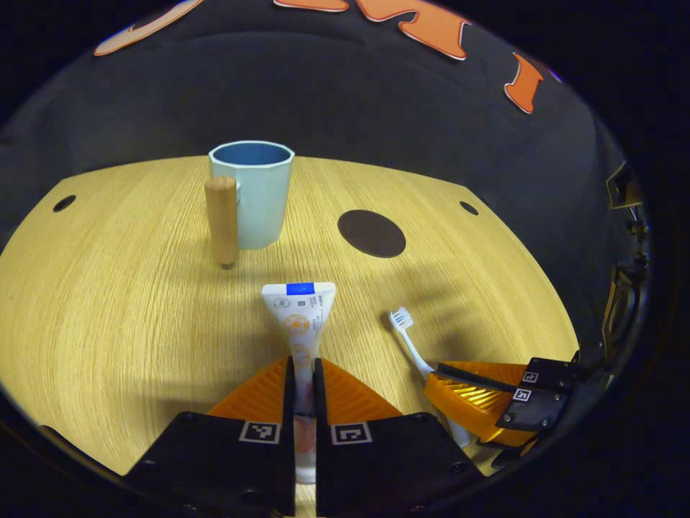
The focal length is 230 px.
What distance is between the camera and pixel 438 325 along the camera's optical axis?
0.779 feet

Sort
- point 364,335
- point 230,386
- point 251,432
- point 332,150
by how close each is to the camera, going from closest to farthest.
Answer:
point 251,432
point 230,386
point 364,335
point 332,150

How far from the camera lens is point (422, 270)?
291 mm

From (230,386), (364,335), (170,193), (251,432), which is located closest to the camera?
(251,432)

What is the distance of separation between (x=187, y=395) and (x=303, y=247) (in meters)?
0.207

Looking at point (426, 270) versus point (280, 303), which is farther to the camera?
point (426, 270)

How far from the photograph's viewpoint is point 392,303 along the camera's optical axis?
0.783 feet

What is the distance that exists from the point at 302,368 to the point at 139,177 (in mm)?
452

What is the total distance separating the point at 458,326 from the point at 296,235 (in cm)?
23.4

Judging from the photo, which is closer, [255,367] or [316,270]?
[255,367]

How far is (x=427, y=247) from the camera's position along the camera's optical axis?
1.093ft

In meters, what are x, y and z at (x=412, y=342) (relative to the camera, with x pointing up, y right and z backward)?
(-0.093, 0.072, -0.213)

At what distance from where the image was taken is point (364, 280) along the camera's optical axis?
249mm

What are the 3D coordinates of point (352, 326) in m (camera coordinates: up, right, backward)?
(-0.071, 0.009, -0.206)

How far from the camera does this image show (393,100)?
13.33 inches

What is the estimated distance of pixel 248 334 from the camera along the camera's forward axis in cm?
17.0

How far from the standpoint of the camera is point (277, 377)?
4.25 inches

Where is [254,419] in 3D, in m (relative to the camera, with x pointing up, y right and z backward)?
(-0.075, -0.033, -0.067)

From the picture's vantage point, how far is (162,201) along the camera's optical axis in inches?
9.78

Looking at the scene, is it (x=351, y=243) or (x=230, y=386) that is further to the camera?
(x=351, y=243)

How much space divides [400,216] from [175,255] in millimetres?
332

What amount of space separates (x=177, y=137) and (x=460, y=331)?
22.79 inches

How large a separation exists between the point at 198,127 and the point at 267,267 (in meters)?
0.349
